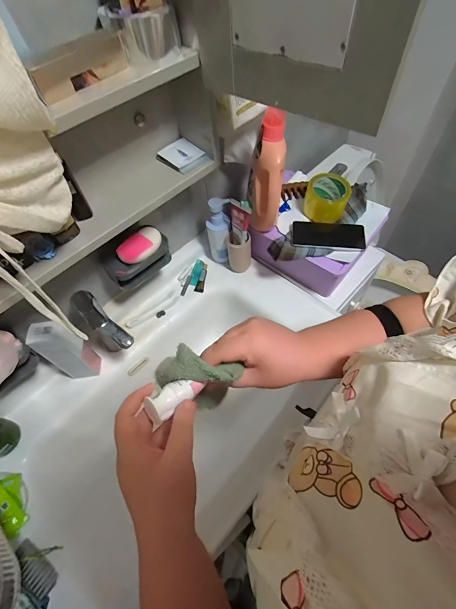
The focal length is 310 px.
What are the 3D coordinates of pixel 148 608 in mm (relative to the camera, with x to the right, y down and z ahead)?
(-58, 223, 225)

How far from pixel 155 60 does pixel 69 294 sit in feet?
1.460

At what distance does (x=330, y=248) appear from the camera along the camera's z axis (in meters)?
0.675

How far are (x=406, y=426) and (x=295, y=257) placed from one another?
1.665ft

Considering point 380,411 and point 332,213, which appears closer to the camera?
point 380,411

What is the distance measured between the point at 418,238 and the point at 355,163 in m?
0.884

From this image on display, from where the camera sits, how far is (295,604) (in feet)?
0.563

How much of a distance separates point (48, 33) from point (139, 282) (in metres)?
0.394

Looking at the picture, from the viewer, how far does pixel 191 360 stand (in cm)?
29.5

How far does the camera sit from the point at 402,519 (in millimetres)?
166

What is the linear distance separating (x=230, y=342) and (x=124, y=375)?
0.497 metres

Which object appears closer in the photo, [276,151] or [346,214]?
[276,151]

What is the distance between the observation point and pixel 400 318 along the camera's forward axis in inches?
13.20

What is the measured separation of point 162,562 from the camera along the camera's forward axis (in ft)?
0.776

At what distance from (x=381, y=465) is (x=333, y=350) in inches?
5.74

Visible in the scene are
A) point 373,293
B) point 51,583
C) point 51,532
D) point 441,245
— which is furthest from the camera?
point 441,245

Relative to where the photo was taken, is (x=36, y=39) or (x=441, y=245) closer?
(x=36, y=39)

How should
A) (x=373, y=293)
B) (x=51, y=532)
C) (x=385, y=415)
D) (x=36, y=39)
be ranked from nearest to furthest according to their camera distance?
(x=385, y=415) < (x=36, y=39) < (x=51, y=532) < (x=373, y=293)

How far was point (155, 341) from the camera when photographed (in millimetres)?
735

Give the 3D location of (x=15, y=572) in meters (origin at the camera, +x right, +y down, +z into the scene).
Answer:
(-0.251, 0.317, 0.367)

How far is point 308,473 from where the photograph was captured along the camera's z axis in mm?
230

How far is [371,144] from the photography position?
4.260 feet

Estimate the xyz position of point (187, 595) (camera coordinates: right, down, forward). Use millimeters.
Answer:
(-30, 219, 230)
